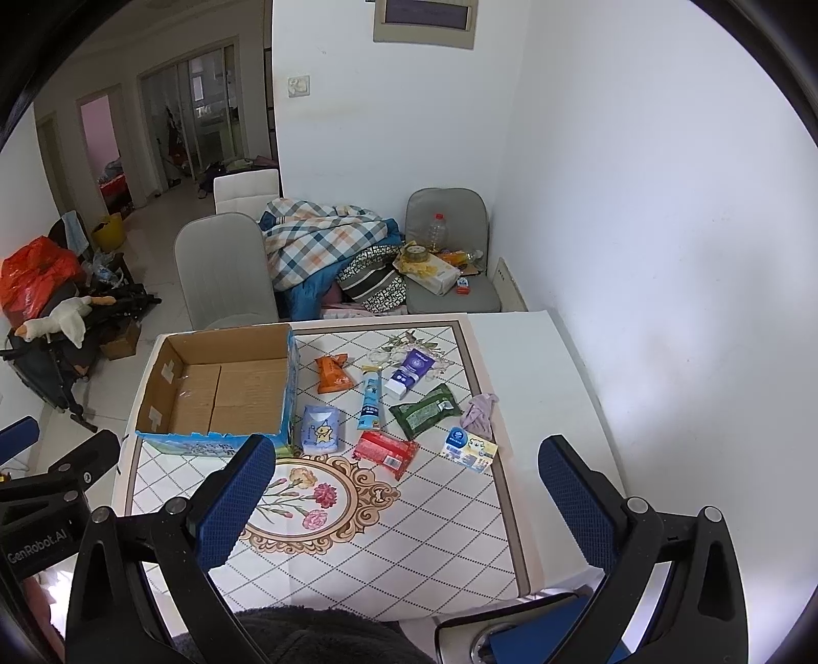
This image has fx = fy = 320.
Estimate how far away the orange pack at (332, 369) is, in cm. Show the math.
Physical size ≈ 7.8 cm
Opposite edges: (331, 356), (336, 392)
Size in the image = √((336 − 331)² + (392 − 356)²) = 36 px
Depth = focal length × physical size ÷ size in the image = 320 × 7.8 ÷ 36 = 69.3 cm
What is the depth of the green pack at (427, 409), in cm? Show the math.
Physical size ≈ 12.6 cm
Opposite edges: (399, 424), (454, 396)
Size in the image = √((454 − 399)² + (424 − 396)²) = 62 px
Depth = focal length × physical size ÷ size in the image = 320 × 12.6 ÷ 62 = 65.0 cm
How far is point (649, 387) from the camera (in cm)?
50.9
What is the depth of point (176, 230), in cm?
250.1
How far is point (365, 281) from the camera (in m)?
1.270
